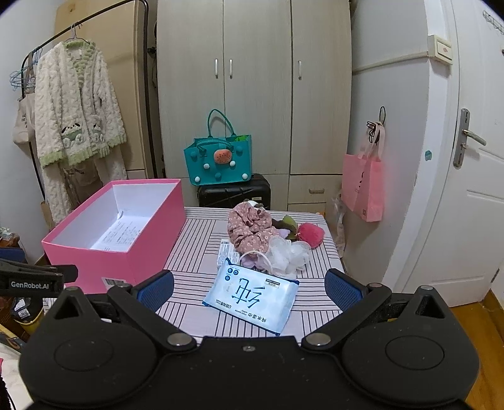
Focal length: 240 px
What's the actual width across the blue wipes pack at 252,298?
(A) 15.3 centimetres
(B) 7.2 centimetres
(B) 7.2 centimetres

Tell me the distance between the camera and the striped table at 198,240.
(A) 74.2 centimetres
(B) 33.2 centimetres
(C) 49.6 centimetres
(C) 49.6 centimetres

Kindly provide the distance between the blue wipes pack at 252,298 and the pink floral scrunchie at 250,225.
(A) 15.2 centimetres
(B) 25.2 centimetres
(A) 15.2 centimetres

